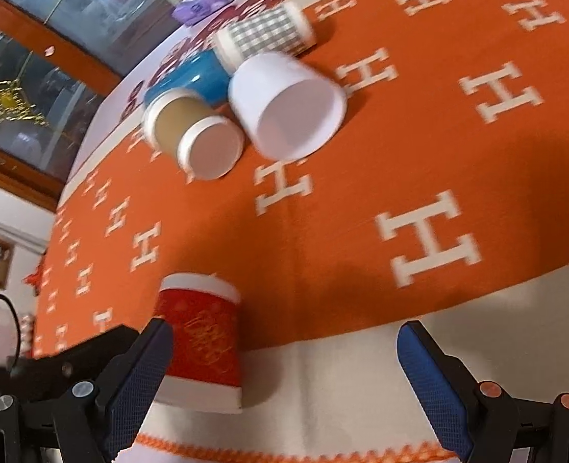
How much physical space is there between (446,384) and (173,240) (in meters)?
0.277

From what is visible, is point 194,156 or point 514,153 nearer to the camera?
point 514,153

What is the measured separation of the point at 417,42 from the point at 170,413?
0.388 metres

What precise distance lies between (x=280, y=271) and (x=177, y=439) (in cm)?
17.0

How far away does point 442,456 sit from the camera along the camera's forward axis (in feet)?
0.378

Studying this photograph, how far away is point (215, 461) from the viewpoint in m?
0.184

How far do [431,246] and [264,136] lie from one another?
13.2 cm

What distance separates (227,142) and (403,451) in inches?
10.46

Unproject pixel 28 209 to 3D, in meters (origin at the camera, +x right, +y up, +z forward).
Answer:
(-1.344, 0.128, 1.235)

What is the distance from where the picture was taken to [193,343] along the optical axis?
166 millimetres

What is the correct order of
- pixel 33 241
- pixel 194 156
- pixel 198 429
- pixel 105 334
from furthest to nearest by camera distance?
pixel 33 241, pixel 194 156, pixel 198 429, pixel 105 334

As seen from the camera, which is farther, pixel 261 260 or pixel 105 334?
pixel 261 260

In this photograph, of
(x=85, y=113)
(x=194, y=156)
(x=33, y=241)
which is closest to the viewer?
(x=194, y=156)

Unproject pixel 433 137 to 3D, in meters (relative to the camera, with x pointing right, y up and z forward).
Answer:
(0.099, 0.063, 0.186)

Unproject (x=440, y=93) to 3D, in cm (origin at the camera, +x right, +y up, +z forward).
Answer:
(11.4, 10.2, 19.3)

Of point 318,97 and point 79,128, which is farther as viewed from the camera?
point 79,128

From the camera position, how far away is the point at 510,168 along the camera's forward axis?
14.9cm

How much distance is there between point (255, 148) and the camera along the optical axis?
0.280 metres

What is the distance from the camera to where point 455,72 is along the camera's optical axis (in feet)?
0.628

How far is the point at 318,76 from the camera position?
7.67 inches

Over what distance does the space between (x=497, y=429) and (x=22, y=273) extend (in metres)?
2.054

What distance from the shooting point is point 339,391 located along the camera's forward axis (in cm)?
16.2

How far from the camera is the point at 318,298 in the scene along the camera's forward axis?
0.192 m
